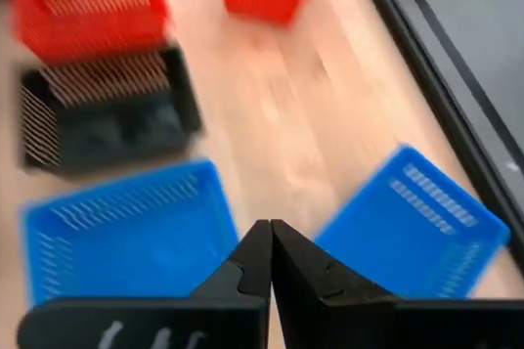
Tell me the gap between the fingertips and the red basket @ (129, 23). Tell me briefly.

Something like 0.298 m.

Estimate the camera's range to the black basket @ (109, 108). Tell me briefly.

Looks like 0.336 m.

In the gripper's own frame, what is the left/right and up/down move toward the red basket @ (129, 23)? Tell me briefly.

You'd move 0.123 m left and 0.089 m up.

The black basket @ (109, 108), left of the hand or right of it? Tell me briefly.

Left.

